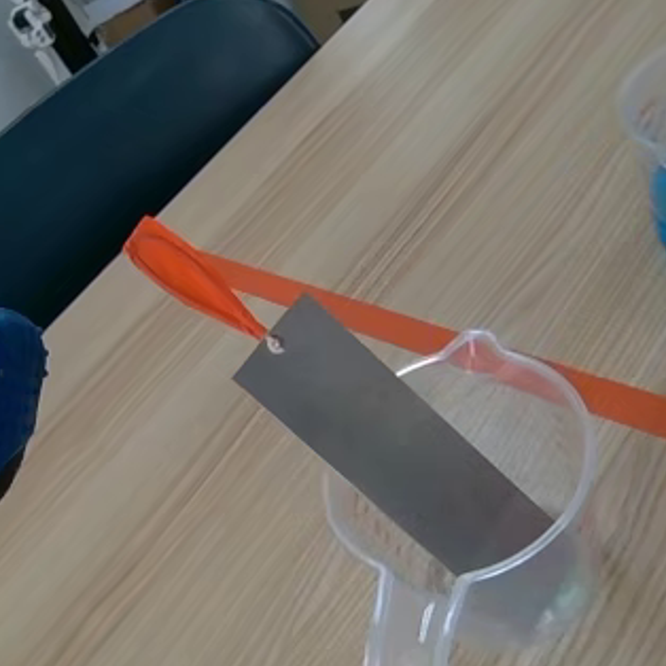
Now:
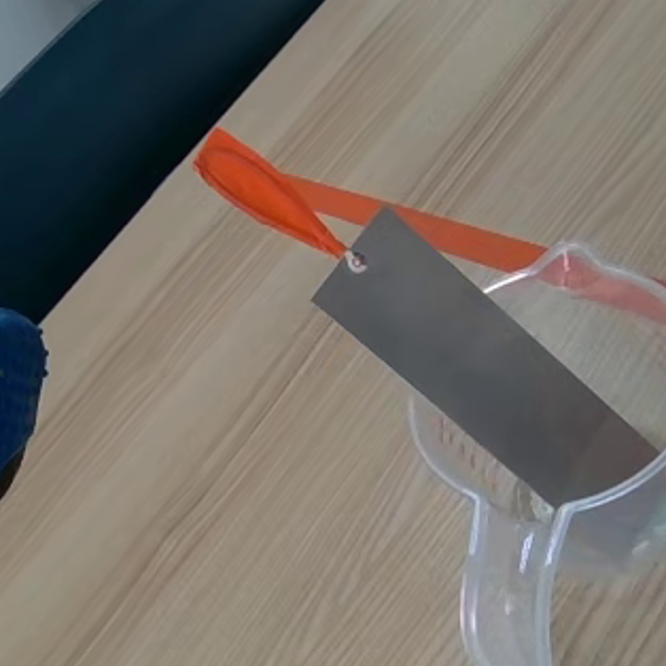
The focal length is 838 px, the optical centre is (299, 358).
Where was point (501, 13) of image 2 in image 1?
[432, 117]
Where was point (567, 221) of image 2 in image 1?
[486, 310]
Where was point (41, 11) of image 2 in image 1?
[4, 94]
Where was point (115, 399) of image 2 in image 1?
[50, 473]
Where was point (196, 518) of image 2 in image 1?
[123, 592]
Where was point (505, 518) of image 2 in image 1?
[411, 590]
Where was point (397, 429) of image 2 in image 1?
[322, 506]
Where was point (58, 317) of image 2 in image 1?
out of view
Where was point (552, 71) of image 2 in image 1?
[477, 171]
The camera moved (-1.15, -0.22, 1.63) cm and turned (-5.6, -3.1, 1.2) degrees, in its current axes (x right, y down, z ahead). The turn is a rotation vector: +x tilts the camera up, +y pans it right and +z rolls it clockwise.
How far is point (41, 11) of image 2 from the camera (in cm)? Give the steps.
In image 1: (4, 94)
Lens distortion: small
Without the rotation = (4, 94) rotated by (5.6, 3.1, -1.2) degrees = (38, 12)
Shift in x = 38 - 41 = -3 px, too small to triangulate
Estimated depth ≈ 166.1 cm
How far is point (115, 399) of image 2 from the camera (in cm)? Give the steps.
In image 1: (50, 473)
Lens distortion: small
Without the rotation = (50, 473) rotated by (5.6, 3.1, -1.2) degrees = (102, 394)
Shift in x = 102 - 115 = -13 px
Pixels from centre = 102 - 299 = -197 px
Depth = (focal length · move right - pixels from centre · move ahead) / shift = (838 · (-1.15) - (-197) · 1.63) / (-13) = (-963.7 - (-321.11)) / (-13) = -642.59 / (-13) = 49.4 cm
